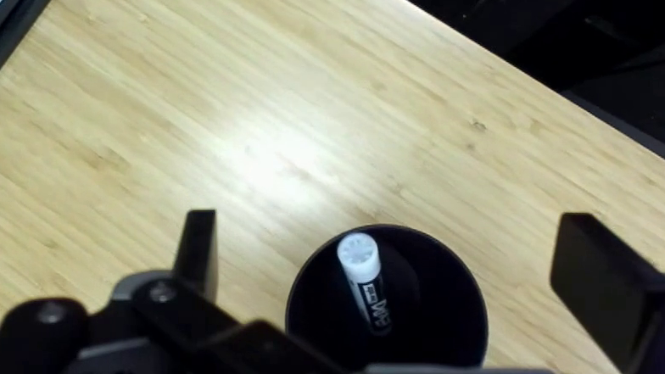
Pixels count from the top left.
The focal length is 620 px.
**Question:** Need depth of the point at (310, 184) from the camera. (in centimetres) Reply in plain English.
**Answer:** Relative to the camera, the point at (310, 184) sits at a depth of 40.1 cm.

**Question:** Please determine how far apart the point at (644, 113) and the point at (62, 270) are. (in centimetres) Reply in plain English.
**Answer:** The actual distance between the point at (644, 113) and the point at (62, 270) is close to 108.7 cm.

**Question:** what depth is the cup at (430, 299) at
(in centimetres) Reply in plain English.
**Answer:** In camera coordinates, the cup at (430, 299) has a depth of 33.3 cm.

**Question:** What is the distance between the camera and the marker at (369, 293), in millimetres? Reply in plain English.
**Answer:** The distance from the camera to the marker at (369, 293) is 308 mm.

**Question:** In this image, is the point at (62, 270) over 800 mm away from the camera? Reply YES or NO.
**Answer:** NO.

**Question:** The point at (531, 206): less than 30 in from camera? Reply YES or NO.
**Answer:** YES.

